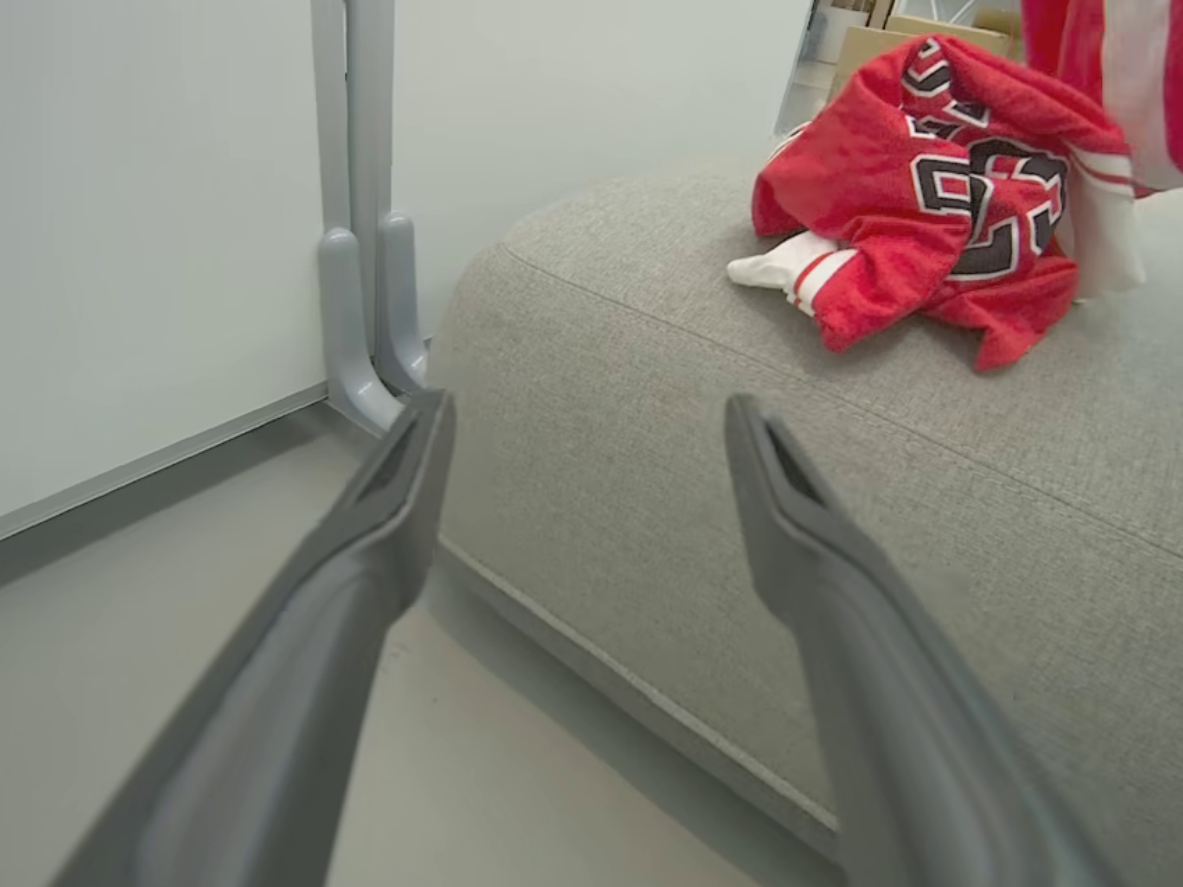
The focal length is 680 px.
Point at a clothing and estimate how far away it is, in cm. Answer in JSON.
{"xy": [954, 174], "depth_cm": 29.6}
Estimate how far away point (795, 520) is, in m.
0.082
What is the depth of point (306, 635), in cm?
6.5
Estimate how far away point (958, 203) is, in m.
0.296
